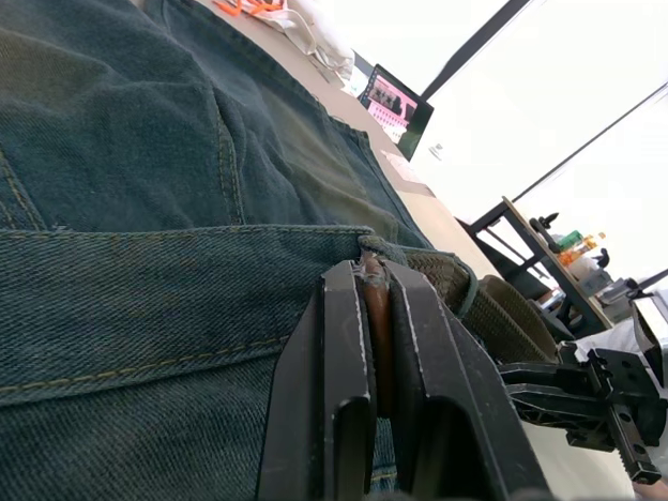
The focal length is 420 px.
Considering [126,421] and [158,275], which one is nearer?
[126,421]

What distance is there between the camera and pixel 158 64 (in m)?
0.228

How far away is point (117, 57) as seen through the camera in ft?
0.703

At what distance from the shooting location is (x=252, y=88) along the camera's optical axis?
35.7 cm

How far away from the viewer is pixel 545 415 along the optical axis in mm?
252

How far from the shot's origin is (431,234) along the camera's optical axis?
516 mm

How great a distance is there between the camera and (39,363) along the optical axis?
0.086 metres

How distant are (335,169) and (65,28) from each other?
238 mm

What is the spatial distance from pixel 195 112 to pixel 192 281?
0.131m

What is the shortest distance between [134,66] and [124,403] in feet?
0.625

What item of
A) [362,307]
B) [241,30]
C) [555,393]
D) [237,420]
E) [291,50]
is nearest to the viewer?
[362,307]

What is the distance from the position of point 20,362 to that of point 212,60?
0.299 metres

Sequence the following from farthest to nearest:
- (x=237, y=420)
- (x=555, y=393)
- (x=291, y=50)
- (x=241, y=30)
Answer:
(x=291, y=50) > (x=241, y=30) > (x=555, y=393) > (x=237, y=420)

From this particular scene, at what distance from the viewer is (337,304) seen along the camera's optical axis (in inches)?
2.89

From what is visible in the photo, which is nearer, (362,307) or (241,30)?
(362,307)

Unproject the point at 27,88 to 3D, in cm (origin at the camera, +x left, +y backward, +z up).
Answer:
(11.5, -15.4, 6.0)

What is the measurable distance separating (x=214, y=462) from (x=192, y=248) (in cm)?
5.8

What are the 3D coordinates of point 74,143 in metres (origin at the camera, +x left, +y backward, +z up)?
(0.095, -0.151, 0.039)

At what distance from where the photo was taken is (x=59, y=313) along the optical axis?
0.095m

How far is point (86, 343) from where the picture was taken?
0.093 m

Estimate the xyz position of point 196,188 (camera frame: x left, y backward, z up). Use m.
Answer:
(0.061, -0.187, 0.028)

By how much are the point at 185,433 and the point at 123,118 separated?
0.141m
